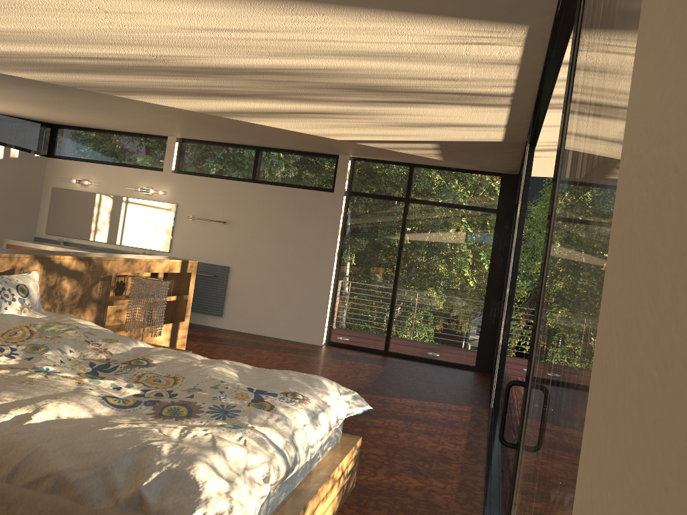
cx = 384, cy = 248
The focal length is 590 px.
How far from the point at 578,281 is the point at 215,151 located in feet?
25.7

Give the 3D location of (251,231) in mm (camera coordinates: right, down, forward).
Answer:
(-1773, -225, 7861)

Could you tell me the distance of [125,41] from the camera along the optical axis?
3.01m

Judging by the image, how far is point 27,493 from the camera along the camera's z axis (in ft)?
5.48

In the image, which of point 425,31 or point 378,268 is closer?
point 425,31

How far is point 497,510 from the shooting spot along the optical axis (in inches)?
124

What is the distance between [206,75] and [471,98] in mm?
1759

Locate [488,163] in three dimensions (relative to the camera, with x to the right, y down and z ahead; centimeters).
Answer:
(115, -95, 662)

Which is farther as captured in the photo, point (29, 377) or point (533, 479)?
point (29, 377)

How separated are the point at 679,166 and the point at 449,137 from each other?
5.10 m

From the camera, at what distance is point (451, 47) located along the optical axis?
315 cm

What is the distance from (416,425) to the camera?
4.57 m

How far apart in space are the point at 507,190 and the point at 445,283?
4.57ft

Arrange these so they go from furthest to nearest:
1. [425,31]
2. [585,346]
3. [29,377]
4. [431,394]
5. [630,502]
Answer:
[431,394], [425,31], [29,377], [585,346], [630,502]

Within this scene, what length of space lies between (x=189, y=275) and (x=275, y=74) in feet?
8.29

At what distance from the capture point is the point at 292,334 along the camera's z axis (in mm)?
7702

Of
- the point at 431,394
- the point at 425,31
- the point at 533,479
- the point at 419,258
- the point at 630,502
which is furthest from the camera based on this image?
the point at 419,258

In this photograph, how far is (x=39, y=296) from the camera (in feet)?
11.0

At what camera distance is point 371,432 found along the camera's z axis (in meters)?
4.22

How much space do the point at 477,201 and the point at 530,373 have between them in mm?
6123

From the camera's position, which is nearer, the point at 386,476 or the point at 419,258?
the point at 386,476

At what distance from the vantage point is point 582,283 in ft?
2.63

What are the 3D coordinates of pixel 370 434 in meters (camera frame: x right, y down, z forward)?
(-0.11, 1.31, 4.18)
